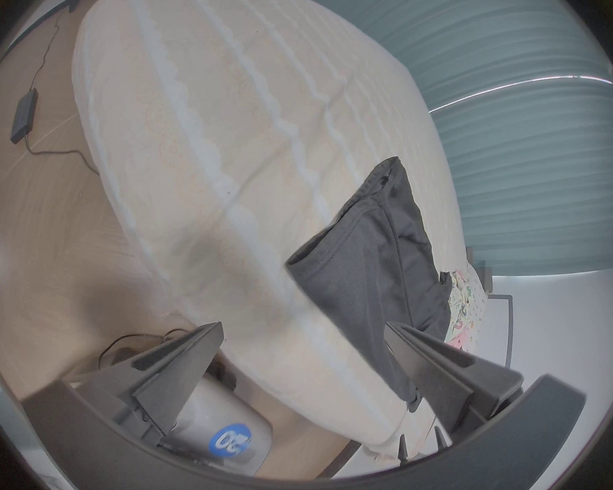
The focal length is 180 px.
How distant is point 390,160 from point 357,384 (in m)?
0.334

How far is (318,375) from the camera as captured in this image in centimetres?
15.5

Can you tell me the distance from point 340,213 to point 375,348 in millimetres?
175

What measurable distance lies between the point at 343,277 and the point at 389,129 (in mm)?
310

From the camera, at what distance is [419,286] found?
1.028ft

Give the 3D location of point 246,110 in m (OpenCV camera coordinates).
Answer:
(-0.048, -0.111, 0.118)

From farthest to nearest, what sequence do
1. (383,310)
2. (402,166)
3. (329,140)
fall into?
(402,166) → (383,310) → (329,140)

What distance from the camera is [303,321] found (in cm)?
14.3

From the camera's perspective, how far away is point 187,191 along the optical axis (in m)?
0.096

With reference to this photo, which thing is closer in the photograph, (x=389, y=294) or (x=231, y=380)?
(x=231, y=380)

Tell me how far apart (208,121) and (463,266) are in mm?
1459

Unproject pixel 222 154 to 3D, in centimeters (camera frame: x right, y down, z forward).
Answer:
(-5.9, -6.4, 10.8)

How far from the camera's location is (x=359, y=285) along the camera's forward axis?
178mm

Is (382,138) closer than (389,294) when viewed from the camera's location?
No

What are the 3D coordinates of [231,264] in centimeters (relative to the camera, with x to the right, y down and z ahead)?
(-5.1, 1.3, 11.2)

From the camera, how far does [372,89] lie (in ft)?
0.890

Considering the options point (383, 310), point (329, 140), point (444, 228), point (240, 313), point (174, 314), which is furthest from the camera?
point (444, 228)

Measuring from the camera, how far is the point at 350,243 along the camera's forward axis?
6.79 inches

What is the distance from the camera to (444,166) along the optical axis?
0.771 m

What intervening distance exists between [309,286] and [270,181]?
3.52 inches

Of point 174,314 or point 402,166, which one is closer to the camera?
point 174,314

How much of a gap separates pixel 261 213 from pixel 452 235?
34.84 inches

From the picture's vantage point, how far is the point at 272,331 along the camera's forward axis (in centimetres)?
12.9
